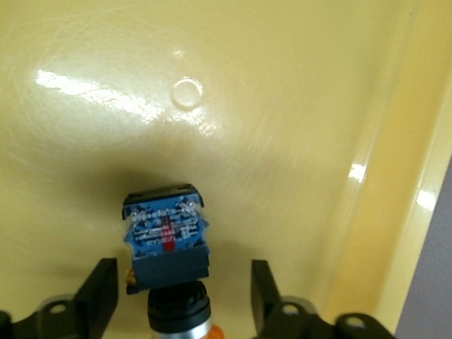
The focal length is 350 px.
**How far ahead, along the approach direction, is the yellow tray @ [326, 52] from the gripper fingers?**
Roughly 3.5 centimetres ahead of the tips.

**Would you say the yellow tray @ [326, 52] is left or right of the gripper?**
Right.

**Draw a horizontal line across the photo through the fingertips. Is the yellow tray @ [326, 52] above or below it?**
In the photo, the yellow tray @ [326, 52] is above the fingertips.

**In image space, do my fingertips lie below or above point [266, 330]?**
The fingertips appear above point [266, 330] in the photo.

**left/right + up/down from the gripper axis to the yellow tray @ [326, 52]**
It's 7.5 centimetres to the right and 11.0 centimetres up in the gripper's frame.

